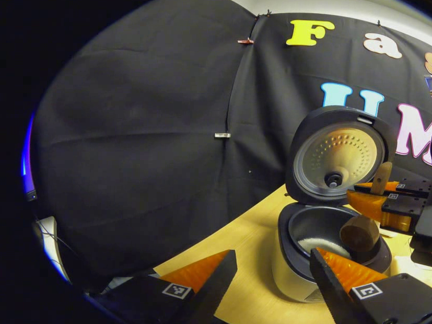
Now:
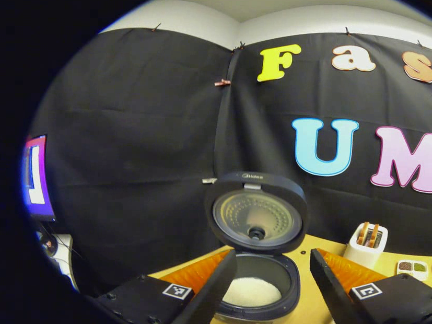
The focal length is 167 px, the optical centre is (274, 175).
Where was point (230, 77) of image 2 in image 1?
[253, 37]
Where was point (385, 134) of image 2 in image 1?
[405, 110]
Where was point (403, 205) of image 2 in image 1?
[413, 173]
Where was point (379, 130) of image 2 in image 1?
[400, 106]
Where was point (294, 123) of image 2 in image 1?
[324, 86]
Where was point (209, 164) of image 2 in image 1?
[222, 118]
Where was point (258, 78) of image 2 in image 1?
[287, 42]
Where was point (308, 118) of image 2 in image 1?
[339, 84]
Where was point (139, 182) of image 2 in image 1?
[145, 133]
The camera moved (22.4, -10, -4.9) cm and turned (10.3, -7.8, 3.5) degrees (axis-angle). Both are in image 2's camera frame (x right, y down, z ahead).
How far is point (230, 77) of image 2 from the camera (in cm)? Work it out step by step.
Same point in image 1: (253, 37)
Lens distortion: too large to triangulate
Depth ≈ 97.0 cm
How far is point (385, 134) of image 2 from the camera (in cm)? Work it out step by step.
Same point in image 1: (405, 110)
Lens distortion: too large to triangulate
Depth ≈ 59.9 cm
